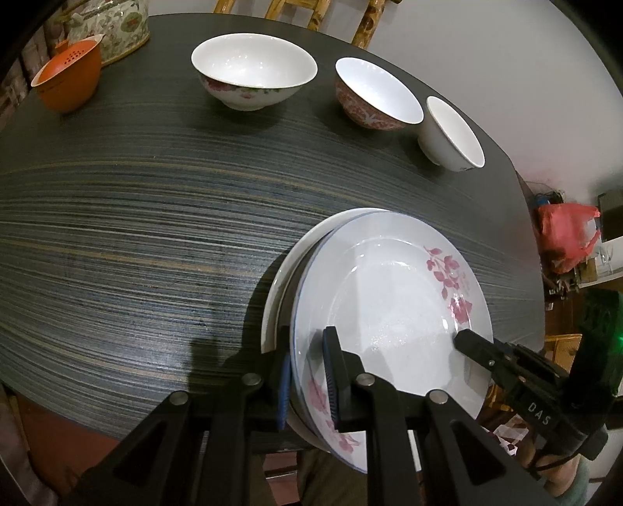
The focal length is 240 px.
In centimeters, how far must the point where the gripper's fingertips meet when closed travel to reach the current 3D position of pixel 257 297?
4.5

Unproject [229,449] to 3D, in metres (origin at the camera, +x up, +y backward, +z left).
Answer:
(-0.046, -0.045, 0.020)

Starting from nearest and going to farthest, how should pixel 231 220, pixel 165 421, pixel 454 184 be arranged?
1. pixel 165 421
2. pixel 231 220
3. pixel 454 184

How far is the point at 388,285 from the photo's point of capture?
0.509ft

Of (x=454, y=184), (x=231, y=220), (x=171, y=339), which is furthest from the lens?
(x=454, y=184)

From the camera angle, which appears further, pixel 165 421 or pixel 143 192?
pixel 143 192

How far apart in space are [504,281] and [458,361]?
244 millimetres

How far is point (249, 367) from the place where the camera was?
0.145m

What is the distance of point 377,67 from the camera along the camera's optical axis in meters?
0.209

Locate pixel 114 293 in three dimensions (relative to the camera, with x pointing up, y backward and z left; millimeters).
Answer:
(-18, -121, 130)

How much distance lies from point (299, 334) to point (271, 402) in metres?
0.040

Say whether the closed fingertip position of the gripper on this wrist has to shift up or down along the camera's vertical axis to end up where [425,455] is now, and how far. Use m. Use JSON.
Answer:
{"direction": "down", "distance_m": 0.024}

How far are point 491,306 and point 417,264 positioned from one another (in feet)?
0.693

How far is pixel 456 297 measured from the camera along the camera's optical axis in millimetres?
170

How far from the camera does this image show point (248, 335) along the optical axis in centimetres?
15.0

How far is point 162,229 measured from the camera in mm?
142

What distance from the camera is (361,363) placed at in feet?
0.285

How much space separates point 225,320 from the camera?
0.146 metres

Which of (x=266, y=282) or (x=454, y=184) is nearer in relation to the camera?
(x=266, y=282)

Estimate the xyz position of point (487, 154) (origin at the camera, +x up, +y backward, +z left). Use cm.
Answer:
(26.3, -39.4, -41.8)

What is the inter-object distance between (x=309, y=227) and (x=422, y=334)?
11.8 centimetres

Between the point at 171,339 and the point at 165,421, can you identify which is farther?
the point at 171,339

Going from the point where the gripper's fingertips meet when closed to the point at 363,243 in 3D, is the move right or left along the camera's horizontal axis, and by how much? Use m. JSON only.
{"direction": "right", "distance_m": 0.035}

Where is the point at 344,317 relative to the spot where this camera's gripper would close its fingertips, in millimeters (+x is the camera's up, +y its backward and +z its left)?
(5, -6, -21)

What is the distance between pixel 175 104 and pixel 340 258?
0.691ft

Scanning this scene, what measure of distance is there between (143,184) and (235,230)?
0.084 metres

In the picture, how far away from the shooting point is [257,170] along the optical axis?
0.580 ft
